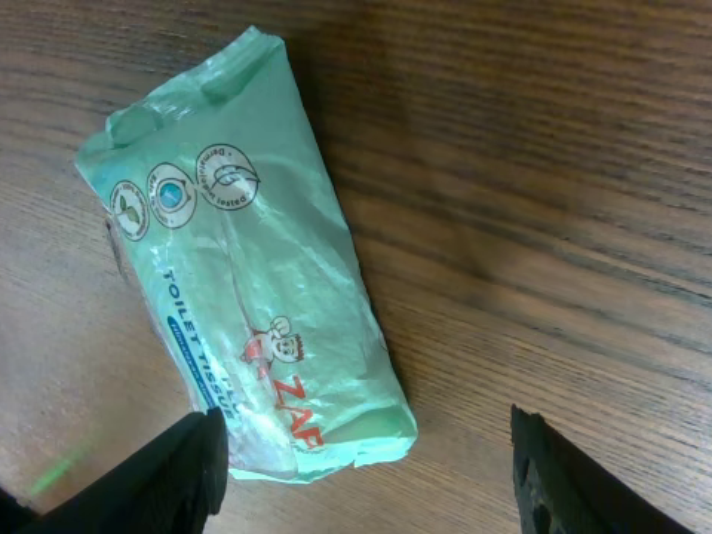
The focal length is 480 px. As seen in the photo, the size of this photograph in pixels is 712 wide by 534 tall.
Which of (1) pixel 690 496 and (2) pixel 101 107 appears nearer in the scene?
(1) pixel 690 496

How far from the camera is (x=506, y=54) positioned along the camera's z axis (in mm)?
91

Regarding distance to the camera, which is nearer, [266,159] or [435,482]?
[266,159]

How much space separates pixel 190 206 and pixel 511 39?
7.2 centimetres

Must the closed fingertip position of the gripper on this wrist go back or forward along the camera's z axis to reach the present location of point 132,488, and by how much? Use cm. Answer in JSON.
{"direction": "back", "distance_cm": 3.0}

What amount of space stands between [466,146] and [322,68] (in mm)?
37

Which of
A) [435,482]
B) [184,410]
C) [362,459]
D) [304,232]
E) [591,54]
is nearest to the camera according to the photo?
[591,54]

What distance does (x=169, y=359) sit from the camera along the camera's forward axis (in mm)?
189

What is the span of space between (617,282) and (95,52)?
148 millimetres

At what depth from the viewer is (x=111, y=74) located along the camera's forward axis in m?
0.14

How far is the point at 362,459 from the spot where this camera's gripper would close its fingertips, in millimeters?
36

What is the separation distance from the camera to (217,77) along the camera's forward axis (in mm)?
98

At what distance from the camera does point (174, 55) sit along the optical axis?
0.408ft

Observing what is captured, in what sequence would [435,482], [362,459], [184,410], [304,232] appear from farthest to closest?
[184,410], [435,482], [362,459], [304,232]

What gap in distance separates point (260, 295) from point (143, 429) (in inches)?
6.26

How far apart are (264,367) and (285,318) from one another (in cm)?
1.3

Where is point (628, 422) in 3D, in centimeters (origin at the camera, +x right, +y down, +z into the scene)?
(6.5, 3.7, 11.3)

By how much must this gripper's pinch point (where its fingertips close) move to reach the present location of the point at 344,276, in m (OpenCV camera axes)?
(-0.003, -0.032, 0.016)

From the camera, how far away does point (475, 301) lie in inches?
4.62

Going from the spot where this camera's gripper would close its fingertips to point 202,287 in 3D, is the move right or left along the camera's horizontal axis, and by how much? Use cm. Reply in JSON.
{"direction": "left", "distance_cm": 3.5}

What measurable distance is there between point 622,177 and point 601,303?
28 mm

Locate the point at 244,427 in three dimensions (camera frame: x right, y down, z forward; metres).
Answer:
(-0.028, 0.040, 0.121)

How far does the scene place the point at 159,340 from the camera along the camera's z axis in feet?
0.61

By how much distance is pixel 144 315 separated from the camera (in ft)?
0.60

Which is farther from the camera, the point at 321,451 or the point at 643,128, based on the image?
the point at 321,451

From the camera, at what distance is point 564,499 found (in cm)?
7.2

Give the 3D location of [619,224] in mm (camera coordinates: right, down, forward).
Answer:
(53, -8, 96)
